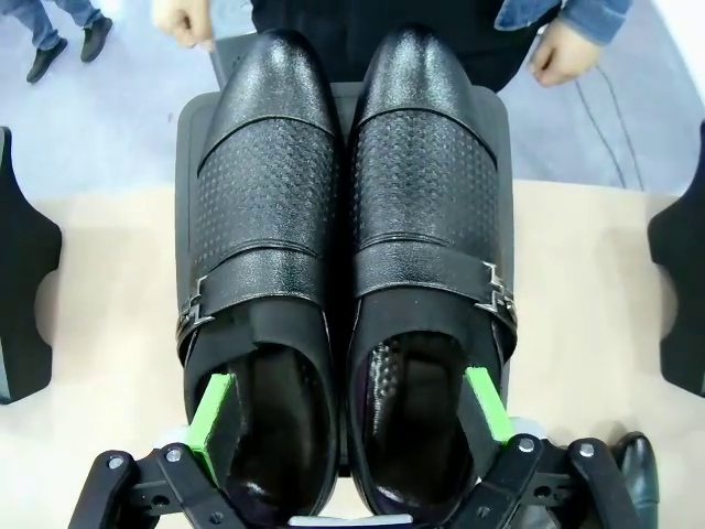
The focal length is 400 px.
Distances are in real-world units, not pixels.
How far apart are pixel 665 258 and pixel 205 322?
40.8 centimetres

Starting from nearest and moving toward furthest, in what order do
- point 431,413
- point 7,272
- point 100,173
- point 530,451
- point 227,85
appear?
point 530,451 → point 431,413 → point 227,85 → point 7,272 → point 100,173

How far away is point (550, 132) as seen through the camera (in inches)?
51.32

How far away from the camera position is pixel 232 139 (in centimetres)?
18.2

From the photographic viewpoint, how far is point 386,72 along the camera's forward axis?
0.624 ft

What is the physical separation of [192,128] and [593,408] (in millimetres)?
396

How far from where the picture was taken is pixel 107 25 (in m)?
1.456

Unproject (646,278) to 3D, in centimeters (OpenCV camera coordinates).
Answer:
(29.9, 0.8, 33.0)

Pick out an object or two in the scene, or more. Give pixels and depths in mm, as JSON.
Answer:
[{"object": "shoes", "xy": [343, 187], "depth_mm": 191}]

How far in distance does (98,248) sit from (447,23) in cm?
42.5

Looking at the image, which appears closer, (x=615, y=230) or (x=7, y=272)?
(x=7, y=272)

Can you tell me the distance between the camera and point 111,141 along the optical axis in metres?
1.337

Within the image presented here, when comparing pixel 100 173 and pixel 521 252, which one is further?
pixel 100 173

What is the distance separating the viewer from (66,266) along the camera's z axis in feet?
1.103

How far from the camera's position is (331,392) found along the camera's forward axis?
0.482 ft

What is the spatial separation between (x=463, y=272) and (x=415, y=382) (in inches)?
1.93

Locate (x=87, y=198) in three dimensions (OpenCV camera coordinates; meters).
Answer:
(-0.277, -0.075, 0.350)

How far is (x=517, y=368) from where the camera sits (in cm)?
31.5
